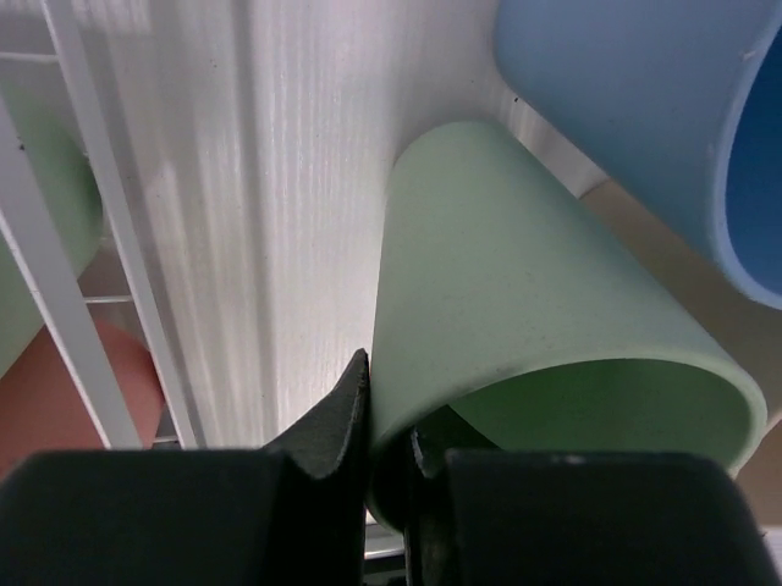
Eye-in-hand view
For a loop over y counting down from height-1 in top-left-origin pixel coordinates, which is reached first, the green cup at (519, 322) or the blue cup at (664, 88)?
the green cup
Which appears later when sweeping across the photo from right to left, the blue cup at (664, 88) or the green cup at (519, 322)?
the green cup
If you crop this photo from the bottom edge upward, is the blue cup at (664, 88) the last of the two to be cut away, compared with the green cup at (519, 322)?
yes
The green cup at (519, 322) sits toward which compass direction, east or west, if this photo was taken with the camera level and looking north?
east
